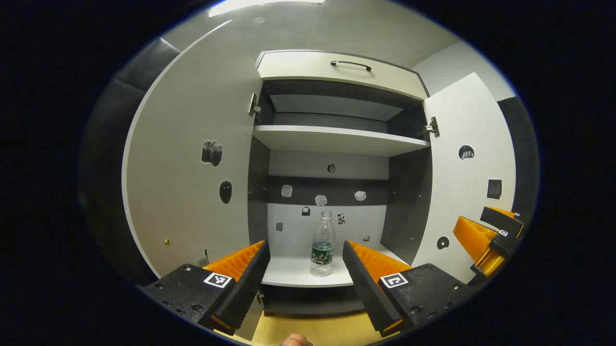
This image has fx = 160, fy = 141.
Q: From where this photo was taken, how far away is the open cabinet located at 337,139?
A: approximately 15.2 inches
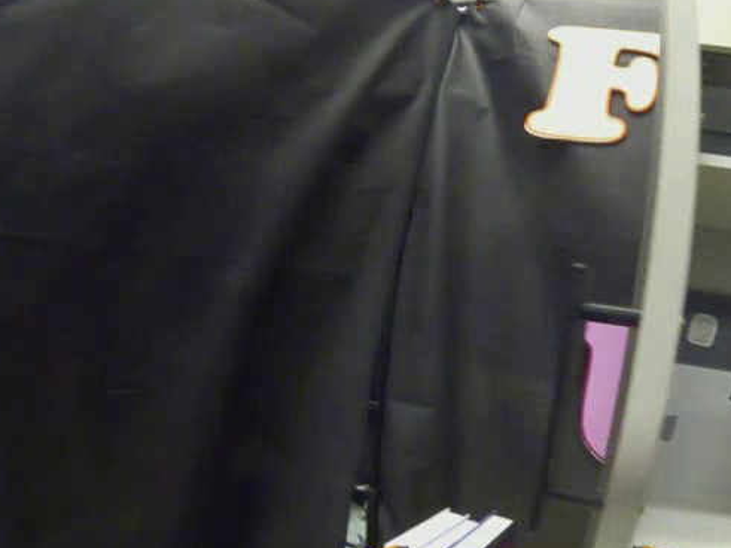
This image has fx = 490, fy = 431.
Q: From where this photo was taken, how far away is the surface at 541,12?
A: approximately 29.9 inches
